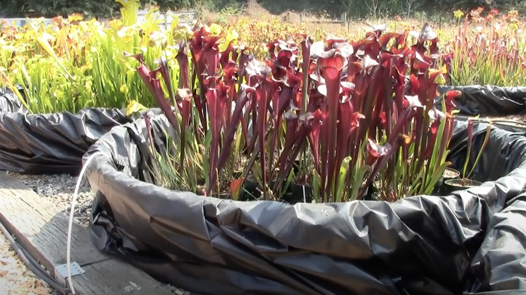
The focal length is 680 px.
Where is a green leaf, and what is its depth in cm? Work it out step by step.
Location: (342, 178)
Edge pixels: (337, 201), (346, 156)
Apparent span = √((346 - 337)² + (201 - 156)²) = 46 px
Real span ≈ 15.2 cm
Depth = focal length × real span / apparent span = 680 × 15.2 / 46 = 224.7 cm
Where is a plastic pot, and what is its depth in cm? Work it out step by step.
Location: (458, 185)
Edge pixels: (442, 188), (481, 182)
Apparent span = √((481 - 442)² + (188 - 182)²) = 39 px
Real span ≈ 14.9 cm
Depth = focal length × real span / apparent span = 680 × 14.9 / 39 = 259.8 cm
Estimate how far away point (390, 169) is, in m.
2.41
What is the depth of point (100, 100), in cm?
352.5
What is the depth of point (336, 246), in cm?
199.6
